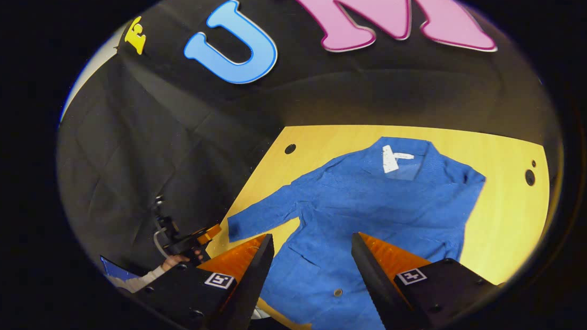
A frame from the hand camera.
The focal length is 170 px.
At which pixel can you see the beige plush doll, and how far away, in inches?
This image doesn't seem to have a beige plush doll in it.

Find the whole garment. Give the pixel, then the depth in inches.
(363, 204), 15.3 inches

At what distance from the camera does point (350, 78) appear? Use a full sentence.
In camera coordinates, point (350, 78) has a depth of 14.6 inches.

